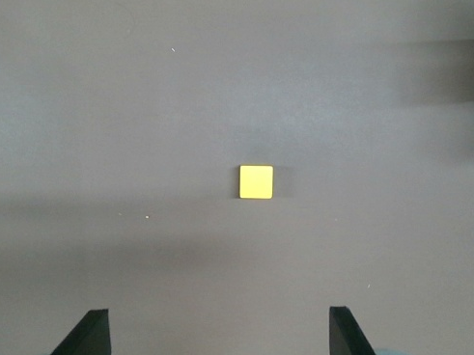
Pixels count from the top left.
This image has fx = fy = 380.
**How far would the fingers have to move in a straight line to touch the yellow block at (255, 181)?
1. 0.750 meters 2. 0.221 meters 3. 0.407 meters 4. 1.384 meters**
3

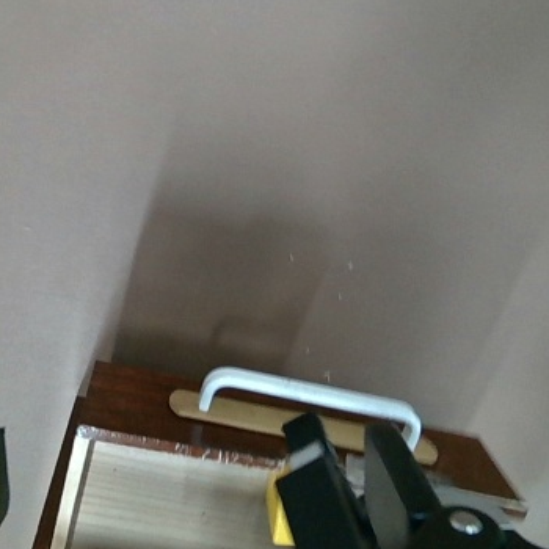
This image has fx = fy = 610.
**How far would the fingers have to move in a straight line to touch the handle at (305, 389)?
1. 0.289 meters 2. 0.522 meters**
1

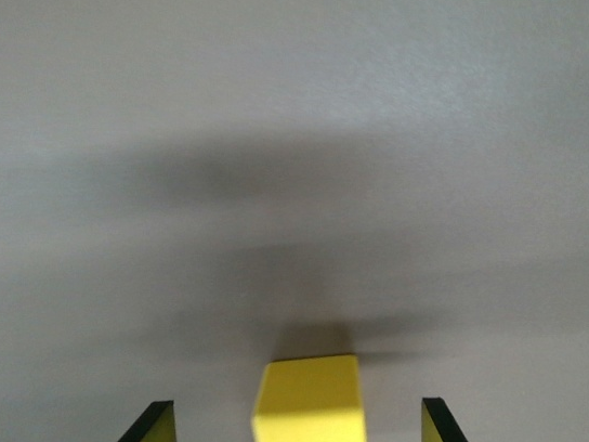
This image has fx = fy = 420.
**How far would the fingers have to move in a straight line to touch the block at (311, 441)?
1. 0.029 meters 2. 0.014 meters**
1

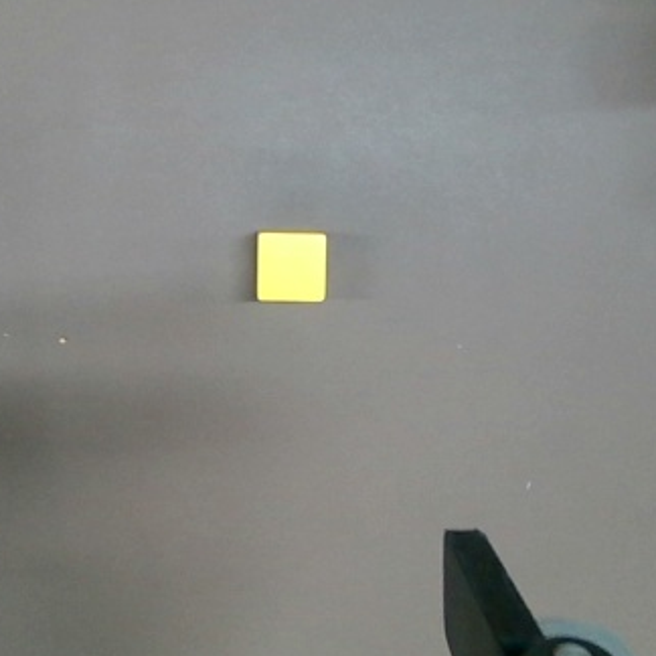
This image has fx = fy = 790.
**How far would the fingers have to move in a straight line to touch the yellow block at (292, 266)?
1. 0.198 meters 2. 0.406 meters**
2

